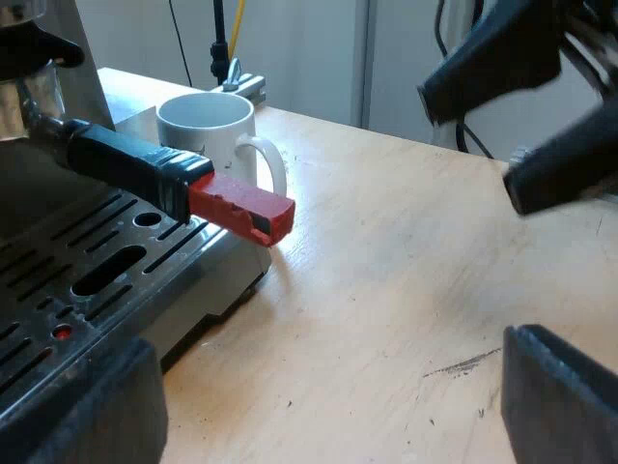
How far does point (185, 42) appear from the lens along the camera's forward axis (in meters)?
1.411

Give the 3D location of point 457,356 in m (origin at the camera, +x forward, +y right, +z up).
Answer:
(0.395, 0.094, -0.074)

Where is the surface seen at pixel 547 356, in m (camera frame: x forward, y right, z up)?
(0.100, 0.039, -0.019)

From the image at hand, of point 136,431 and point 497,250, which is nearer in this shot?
point 136,431

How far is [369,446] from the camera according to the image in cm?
33.5

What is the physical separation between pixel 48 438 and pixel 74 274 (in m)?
0.311

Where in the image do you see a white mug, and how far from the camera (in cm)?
(208, 135), 46.4 cm

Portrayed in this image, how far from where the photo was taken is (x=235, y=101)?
1.704 feet

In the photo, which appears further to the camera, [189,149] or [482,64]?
[189,149]

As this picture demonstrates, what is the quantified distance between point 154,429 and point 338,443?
0.240m

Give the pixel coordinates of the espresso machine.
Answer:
[68, 106]

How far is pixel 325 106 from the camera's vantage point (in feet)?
4.413

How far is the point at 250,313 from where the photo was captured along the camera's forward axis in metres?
0.425

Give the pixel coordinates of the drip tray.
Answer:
(106, 271)

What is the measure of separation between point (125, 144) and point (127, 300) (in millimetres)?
102

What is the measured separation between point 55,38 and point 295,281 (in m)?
0.233

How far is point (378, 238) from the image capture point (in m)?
0.509

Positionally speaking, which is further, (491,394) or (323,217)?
(323,217)

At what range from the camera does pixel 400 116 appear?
1292 millimetres

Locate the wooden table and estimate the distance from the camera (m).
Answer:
[386,318], 0.424 m

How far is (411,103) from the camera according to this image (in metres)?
1.263
